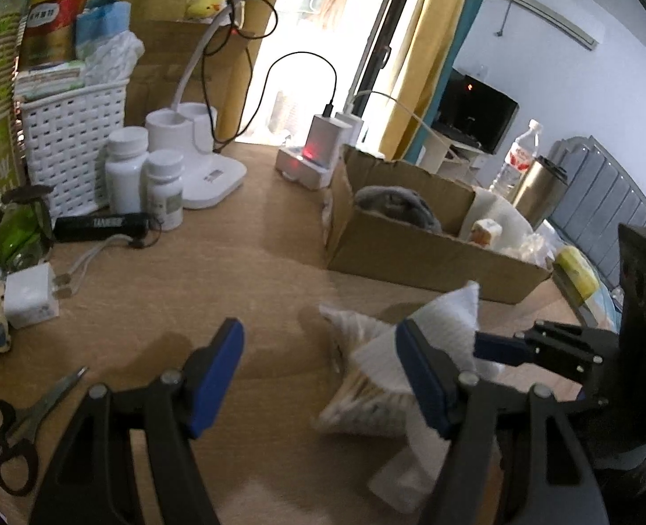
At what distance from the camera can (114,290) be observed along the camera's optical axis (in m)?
0.145

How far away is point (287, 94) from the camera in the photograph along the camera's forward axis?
1.616 m

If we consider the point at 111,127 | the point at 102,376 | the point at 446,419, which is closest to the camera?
the point at 446,419

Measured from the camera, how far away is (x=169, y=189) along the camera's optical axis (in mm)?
176

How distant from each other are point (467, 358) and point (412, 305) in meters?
0.095

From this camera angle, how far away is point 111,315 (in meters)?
0.133

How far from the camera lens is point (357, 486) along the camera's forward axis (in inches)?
4.37

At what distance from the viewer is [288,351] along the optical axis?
16.3 cm

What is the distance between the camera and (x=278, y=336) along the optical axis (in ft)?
0.555

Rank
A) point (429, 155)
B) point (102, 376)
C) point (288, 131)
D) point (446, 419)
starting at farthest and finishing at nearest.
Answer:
point (288, 131), point (429, 155), point (102, 376), point (446, 419)

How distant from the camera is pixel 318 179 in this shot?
0.307 meters

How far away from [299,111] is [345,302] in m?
1.887

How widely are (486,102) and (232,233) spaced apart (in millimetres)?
1978

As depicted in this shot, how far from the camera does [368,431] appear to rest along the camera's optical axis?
123mm

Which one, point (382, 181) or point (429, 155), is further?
point (429, 155)

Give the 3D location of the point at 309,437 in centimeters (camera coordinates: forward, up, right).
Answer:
(12.7, -9.6, -0.7)

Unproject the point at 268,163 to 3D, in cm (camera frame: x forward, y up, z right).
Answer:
(34.0, 13.1, -7.1)

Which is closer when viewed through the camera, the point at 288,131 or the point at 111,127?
the point at 111,127

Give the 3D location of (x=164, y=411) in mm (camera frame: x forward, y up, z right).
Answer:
(58, -42, -43)

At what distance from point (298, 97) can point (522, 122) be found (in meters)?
1.703

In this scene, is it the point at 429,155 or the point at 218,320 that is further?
the point at 429,155

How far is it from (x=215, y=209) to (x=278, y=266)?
0.290ft

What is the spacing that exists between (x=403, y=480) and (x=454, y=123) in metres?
2.044
